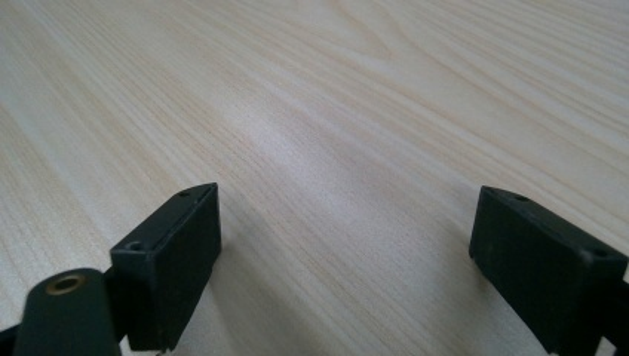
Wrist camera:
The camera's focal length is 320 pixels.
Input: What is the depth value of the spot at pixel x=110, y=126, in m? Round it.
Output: approx. 0.13 meters
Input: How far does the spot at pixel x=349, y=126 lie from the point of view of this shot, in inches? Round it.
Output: approx. 5 inches
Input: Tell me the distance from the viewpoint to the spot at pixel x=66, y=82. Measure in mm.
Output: approx. 141 millimeters
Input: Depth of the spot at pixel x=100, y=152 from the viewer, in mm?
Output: approx. 123 millimeters
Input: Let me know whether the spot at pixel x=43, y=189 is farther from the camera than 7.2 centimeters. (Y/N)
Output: Y
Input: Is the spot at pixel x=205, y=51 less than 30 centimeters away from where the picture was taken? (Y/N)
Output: Y
